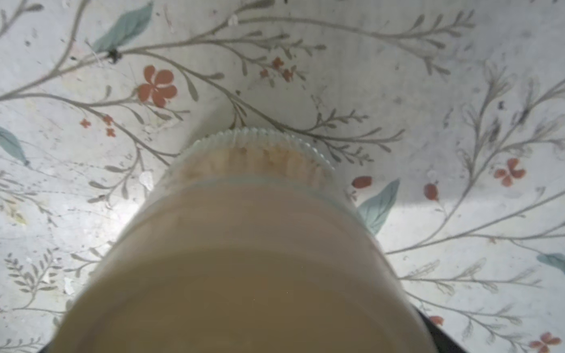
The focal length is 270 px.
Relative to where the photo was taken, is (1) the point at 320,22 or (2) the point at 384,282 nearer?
(1) the point at 320,22

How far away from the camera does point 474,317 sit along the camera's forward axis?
0.159 m

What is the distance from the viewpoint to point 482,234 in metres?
0.140

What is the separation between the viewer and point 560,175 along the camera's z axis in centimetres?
13.1

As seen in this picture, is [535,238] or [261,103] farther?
[535,238]

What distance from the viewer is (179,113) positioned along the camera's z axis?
0.107 metres

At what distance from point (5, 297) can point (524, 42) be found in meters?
0.262

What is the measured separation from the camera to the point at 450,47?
106 millimetres

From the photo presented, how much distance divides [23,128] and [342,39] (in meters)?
0.136

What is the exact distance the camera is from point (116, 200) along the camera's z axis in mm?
119

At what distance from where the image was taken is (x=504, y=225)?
0.456 ft

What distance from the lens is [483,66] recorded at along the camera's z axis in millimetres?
110

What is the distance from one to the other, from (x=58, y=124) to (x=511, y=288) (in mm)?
226

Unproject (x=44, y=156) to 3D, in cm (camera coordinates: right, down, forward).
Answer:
(-10.4, -0.8, 10.8)

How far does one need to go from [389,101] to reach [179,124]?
87mm

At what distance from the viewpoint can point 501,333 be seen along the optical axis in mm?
165

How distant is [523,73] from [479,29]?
1.00 inches

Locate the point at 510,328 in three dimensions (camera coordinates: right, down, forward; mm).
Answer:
(120, 74, 164)

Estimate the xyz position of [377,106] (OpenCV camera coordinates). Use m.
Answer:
(0.038, -0.027, 0.113)

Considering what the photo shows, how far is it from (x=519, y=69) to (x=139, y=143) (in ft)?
0.508

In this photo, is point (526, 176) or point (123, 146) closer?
point (123, 146)
